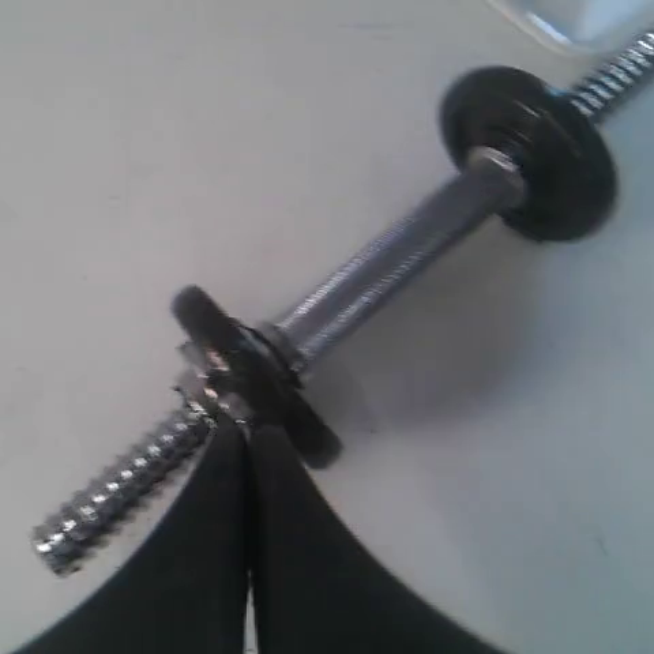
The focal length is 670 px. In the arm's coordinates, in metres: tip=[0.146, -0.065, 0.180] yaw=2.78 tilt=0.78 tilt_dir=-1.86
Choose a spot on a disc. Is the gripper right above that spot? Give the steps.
Disc: at (260, 388)
Where the gripper would land: (269, 545)
Error right in the picture ≈ 0.000 m
Error up in the picture ≈ 0.044 m
Picture right, in the arm's axes = (cos(yaw), sin(yaw)) = (cos(2.78), sin(2.78)) = (-0.935, 0.354)
Picture up, in the arm's axes = (-sin(yaw), cos(yaw)) = (-0.354, -0.935)
Move = error right * picture right + error up * picture up = 0.000 * (-0.935, 0.354) + 0.044 * (-0.354, -0.935) = (-0.016, -0.041) m
Target = tip + move = (0.146, -0.065) + (-0.016, -0.041) = (0.130, -0.106) m
Length of the move = sqrt((-0.016)^2 + (-0.041)^2) = 0.044 m
Lined up (within 0.02 m)? 0.044 >= 0.02, so no
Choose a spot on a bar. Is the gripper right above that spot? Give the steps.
Bar: at (378, 271)
Where the gripper would land: (269, 545)
Error right in the picture ≈ 0.046 m
Error up in the picture ≈ 0.099 m
Picture right, in the arm's axes = (cos(yaw), sin(yaw)) = (cos(2.78), sin(2.78)) = (-0.935, 0.354)
Picture up, in the arm's axes = (-sin(yaw), cos(yaw)) = (-0.354, -0.935)
Move = error right * picture right + error up * picture up = 0.046 * (-0.935, 0.354) + 0.099 * (-0.354, -0.935) = (-0.078, -0.076) m
Target = tip + move = (0.146, -0.065) + (-0.078, -0.076) = (0.068, -0.141) m
Length of the move = sqrt((-0.078)^2 + (-0.076)^2) = 0.109 m
Lined up (within 0.02 m)? 0.109 >= 0.02, so no
